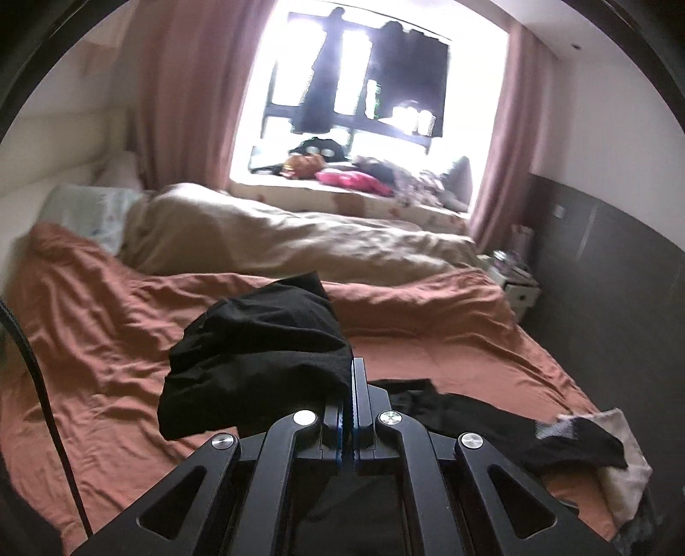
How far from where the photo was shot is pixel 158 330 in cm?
49.3

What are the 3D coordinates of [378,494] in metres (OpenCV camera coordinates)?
(0.052, 0.295, 0.306)

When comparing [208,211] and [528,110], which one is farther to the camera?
[528,110]

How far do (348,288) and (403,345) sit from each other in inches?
8.39

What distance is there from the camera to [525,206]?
4.933 ft

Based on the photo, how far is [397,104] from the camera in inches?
56.23

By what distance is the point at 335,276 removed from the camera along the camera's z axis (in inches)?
34.15

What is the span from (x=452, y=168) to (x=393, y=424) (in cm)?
213.0

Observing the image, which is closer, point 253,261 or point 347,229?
point 253,261

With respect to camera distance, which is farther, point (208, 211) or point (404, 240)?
point (404, 240)

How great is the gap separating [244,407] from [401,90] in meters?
1.95

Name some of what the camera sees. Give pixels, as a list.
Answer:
- window (363, 85)

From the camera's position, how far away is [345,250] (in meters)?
0.91

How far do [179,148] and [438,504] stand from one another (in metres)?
1.45

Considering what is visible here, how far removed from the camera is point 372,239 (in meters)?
0.99

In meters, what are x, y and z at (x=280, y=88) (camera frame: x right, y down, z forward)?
(-0.423, -1.389, 1.342)

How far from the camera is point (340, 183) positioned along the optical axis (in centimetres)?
150.9

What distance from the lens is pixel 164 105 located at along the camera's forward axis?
2.591ft
